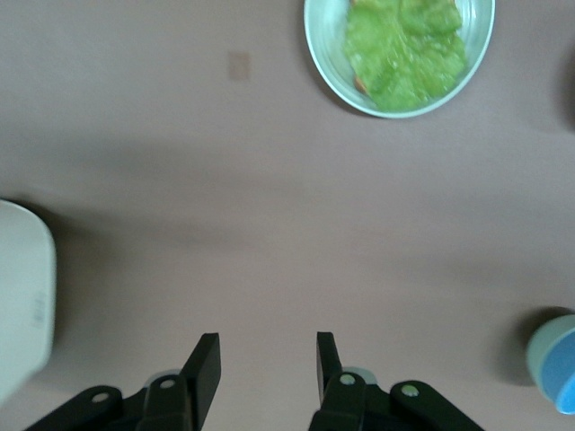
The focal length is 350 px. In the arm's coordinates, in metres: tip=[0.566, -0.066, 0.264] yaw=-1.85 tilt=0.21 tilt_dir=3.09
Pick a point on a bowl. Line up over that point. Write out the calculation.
Bowl: pixel (324, 15)
Spot straight below the gripper: (270, 206)
Error right in the picture ≈ 0.065 m
Error up in the picture ≈ 0.206 m
Picture right, in the arm's axes = (cos(yaw), sin(yaw)) = (cos(-1.85), sin(-1.85)) = (-0.276, -0.961)
Picture up, in the arm's axes = (-sin(yaw), cos(yaw)) = (0.961, -0.276)
Move = error right · picture right + error up · picture up = 0.065 · (-0.276, -0.961) + 0.206 · (0.961, -0.276) = (0.180, -0.119) m
Target = tip + move = (0.566, -0.066) + (0.180, -0.119) = (0.746, -0.185) m
Distance to move = √(0.180² + (-0.119)²) = 0.216 m
Lined up already (within 0.02 m)? 0.216 ≥ 0.02, so no
